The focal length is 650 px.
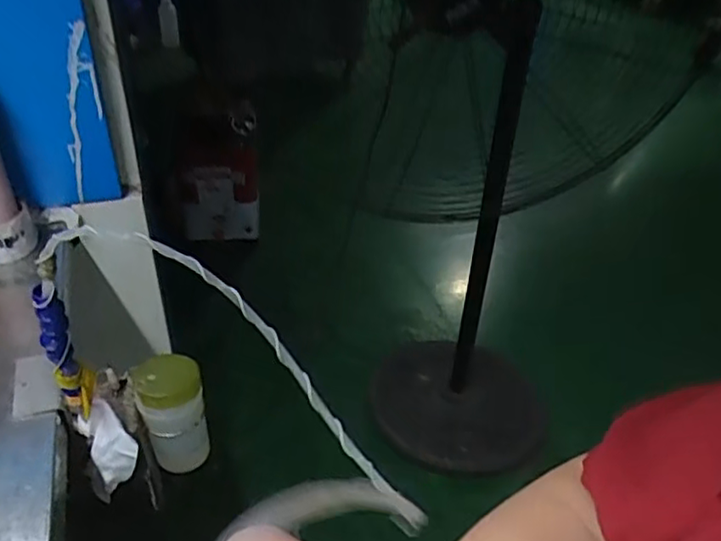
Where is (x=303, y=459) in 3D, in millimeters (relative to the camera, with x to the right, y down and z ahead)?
(-129, 429, 1456)

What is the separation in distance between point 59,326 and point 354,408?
3.360 ft

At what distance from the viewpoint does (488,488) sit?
1.52 metres

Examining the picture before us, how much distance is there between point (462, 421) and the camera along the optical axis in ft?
5.31

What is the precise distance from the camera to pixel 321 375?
158.0 cm

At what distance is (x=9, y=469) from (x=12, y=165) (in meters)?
0.49

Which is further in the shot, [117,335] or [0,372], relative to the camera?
[117,335]

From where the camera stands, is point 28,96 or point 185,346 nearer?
point 28,96

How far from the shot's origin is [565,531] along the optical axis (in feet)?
1.02

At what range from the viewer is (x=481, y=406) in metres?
1.68

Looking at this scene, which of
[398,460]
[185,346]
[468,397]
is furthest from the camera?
[468,397]

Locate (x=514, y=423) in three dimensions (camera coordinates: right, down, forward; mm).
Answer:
(396, 397, 1697)

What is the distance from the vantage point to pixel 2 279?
862 mm

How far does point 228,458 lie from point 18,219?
2.568 ft

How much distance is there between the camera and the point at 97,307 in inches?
41.43

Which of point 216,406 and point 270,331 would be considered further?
point 216,406

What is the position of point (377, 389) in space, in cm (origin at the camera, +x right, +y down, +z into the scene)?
(4.2, 29.7, 161.8)

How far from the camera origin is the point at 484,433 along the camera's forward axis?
5.320 ft

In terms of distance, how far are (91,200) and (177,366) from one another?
1.153 ft

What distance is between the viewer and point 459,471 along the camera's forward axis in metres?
1.52

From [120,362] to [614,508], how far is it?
3.224 feet

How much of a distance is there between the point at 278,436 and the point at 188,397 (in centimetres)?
74.8

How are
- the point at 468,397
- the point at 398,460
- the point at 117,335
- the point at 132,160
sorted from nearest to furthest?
1. the point at 132,160
2. the point at 117,335
3. the point at 398,460
4. the point at 468,397
